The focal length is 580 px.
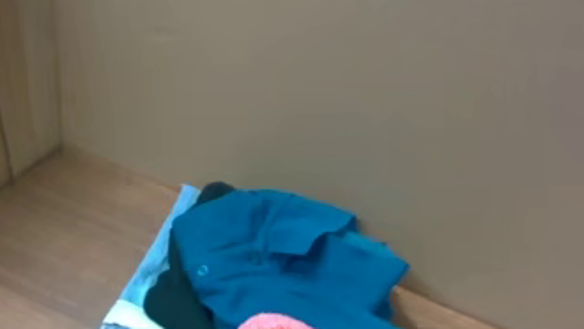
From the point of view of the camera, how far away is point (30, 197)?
2.634 feet

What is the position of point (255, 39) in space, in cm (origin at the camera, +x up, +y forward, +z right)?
(14.6, 67.4, -4.4)

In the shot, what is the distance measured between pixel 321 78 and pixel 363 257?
207 millimetres

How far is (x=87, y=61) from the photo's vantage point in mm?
805

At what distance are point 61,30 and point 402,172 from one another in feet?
1.68

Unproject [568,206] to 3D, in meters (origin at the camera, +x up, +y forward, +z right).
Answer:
(-0.044, 0.623, 0.289)

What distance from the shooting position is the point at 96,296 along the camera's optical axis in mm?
682

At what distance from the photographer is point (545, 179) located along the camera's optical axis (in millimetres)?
618

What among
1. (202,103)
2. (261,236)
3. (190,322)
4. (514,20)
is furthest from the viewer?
(202,103)

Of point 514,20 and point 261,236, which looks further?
point 261,236

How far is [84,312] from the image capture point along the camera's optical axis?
0.66 metres

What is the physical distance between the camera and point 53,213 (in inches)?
30.87

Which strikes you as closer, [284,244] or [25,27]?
[284,244]

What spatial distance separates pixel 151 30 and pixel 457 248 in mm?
470

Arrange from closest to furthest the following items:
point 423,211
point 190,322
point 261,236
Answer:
point 190,322 < point 261,236 < point 423,211

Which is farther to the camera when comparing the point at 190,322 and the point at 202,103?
the point at 202,103

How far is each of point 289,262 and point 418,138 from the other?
0.654 ft

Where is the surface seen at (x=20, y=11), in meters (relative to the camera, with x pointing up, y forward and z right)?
(0.208, 0.754, -0.370)

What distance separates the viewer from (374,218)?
0.74 m

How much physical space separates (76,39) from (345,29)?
0.40 metres

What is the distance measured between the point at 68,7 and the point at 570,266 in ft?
2.32

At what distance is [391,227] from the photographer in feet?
2.42

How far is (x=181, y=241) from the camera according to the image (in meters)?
0.63
